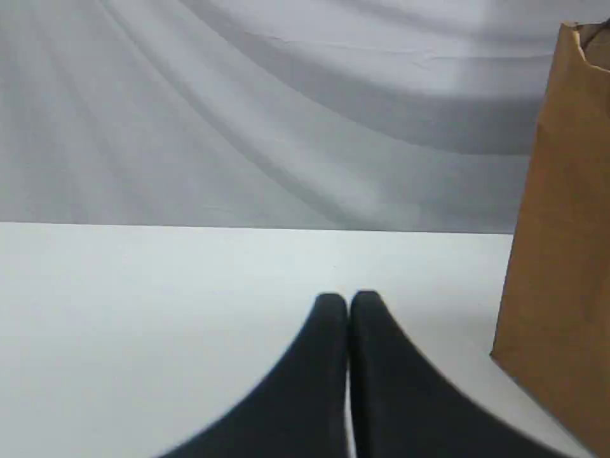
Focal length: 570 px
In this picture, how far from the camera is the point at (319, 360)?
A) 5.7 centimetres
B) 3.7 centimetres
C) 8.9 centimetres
C) 8.9 centimetres

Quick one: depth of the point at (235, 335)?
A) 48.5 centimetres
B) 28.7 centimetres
A) 48.5 centimetres

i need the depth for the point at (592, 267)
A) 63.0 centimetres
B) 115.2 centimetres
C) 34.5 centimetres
C) 34.5 centimetres

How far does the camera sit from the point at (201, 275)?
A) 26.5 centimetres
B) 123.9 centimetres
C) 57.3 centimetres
C) 57.3 centimetres

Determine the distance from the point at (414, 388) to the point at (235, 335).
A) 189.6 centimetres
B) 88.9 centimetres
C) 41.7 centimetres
C) 41.7 centimetres

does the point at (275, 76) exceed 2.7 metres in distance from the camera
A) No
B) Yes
A) No

